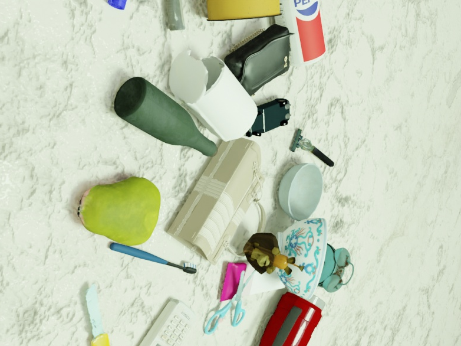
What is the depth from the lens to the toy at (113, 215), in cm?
67.8
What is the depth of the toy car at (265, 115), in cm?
85.9
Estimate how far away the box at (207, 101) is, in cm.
72.8
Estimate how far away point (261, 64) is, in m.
0.772
